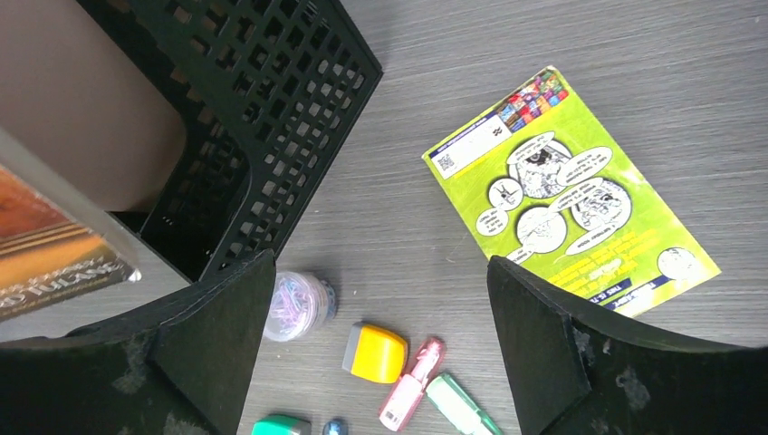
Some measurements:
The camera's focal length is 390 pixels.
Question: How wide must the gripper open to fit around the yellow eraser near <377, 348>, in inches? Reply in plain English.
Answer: The width across the yellow eraser near <377, 348> works out to 2.1 in.

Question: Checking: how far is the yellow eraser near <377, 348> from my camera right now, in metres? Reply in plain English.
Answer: From the lens, the yellow eraser near <377, 348> is about 0.338 m away.

